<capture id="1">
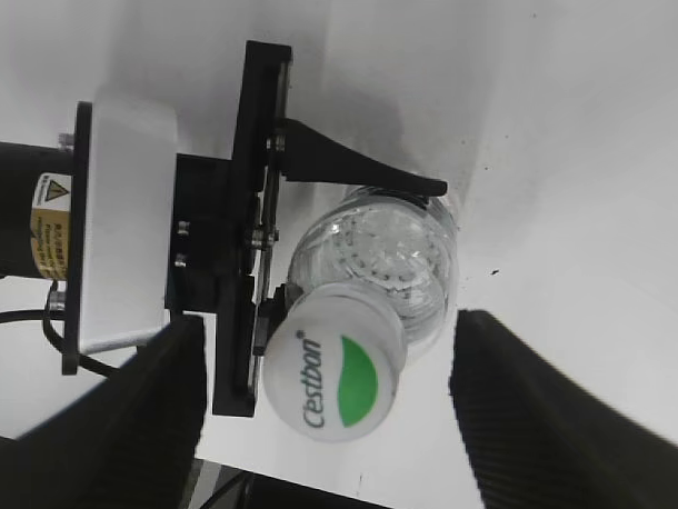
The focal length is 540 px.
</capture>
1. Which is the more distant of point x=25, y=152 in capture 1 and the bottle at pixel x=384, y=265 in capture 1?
Point x=25, y=152 in capture 1
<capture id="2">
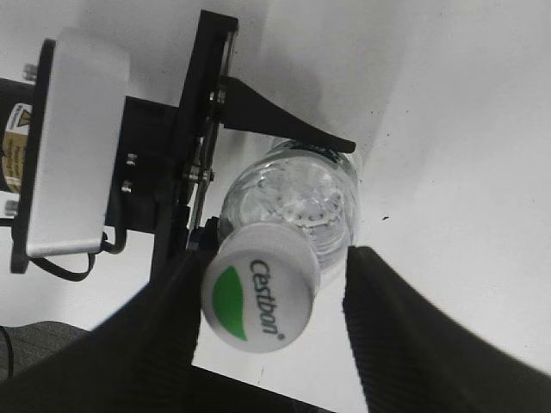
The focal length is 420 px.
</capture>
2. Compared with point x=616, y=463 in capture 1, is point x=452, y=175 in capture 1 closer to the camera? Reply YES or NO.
NO
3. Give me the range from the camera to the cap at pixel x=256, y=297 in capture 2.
About 0.10 metres
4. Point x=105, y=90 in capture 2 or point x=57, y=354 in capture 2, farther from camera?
Point x=105, y=90 in capture 2
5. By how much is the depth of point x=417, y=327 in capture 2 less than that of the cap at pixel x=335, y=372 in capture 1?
0.04 metres
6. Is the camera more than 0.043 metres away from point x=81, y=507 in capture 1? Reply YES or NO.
YES
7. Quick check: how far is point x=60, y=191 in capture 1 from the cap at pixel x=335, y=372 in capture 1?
About 0.14 metres
